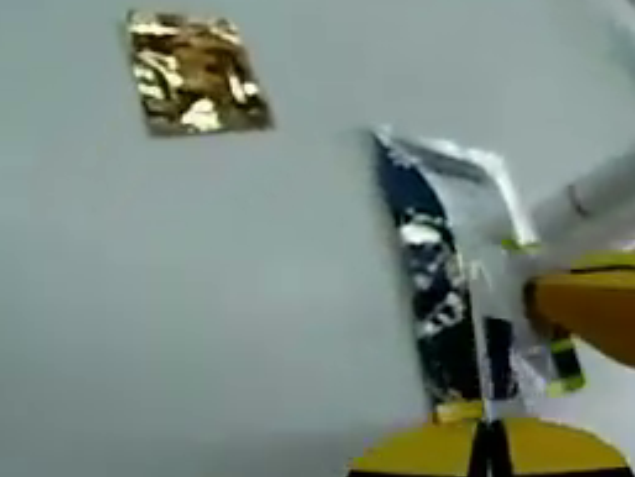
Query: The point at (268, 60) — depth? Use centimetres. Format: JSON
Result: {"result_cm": 25.6}
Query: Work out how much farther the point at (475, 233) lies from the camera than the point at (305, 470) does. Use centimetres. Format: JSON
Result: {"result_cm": 10.6}
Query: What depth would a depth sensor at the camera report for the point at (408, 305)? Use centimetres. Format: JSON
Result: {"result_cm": 23.4}
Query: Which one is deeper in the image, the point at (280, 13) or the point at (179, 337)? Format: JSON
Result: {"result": "point at (280, 13)"}
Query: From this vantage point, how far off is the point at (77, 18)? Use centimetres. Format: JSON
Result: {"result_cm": 20.0}
